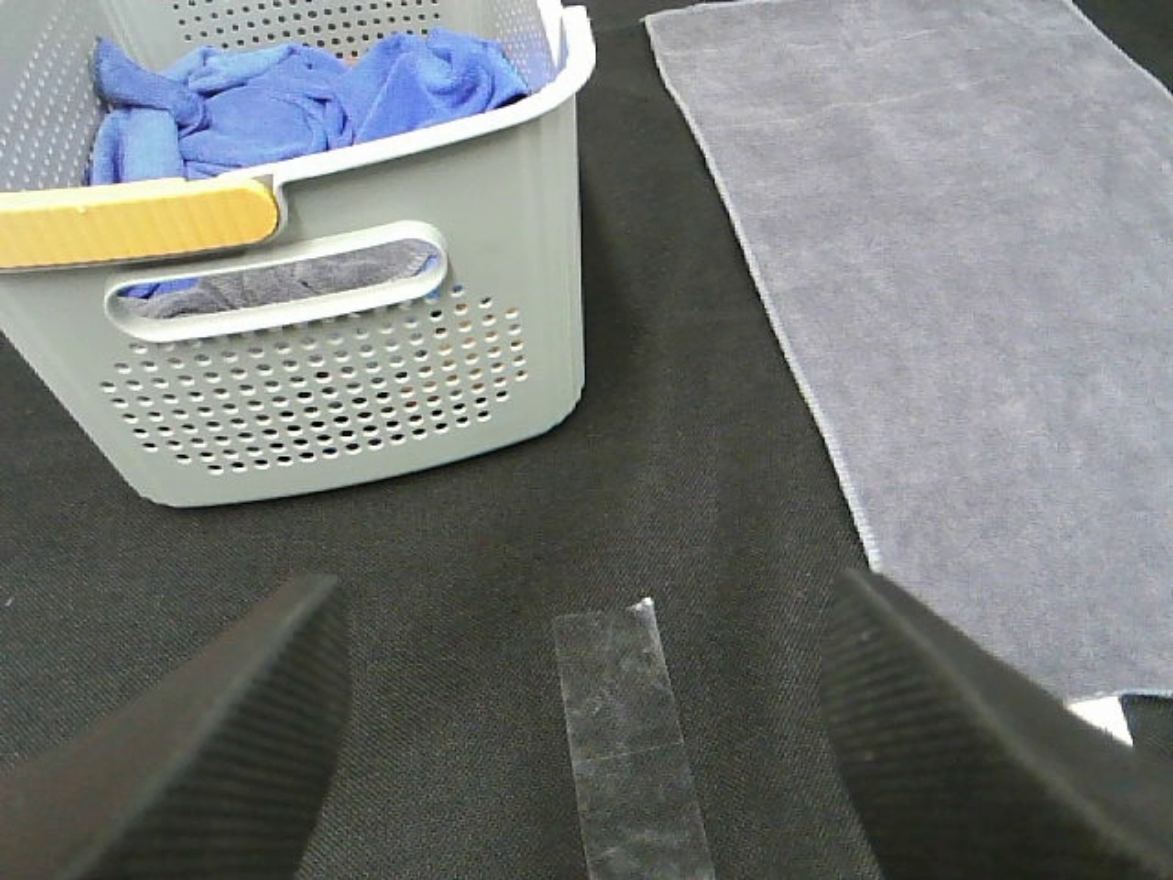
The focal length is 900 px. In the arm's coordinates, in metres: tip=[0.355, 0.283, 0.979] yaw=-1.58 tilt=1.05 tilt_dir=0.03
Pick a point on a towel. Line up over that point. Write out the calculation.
Towel: at (953, 312)
Where the gripper would land: below the image
Gap right in the image: about 0.190 m
Gap up in the image: about 0.298 m
Image right, in the arm's axes = (cos(yaw), sin(yaw)) = (cos(-1.58), sin(-1.58)) = (-0.009, -1.000)
Image up, in the arm's axes = (-sin(yaw), cos(yaw)) = (1.000, -0.009)
Move = gap right * image right + gap up * image up = 0.190 * (-0.009, -1.000) + 0.298 * (1.000, -0.009) = (0.296, -0.193) m
Target = tip + move = (0.355, 0.283) + (0.296, -0.193) = (0.651, 0.090) m
Length of the move = sqrt(0.296^2 + (-0.193)^2) = 0.353 m
Lined up to begin with (within 0.02 m)? 0.353 >= 0.02, so no
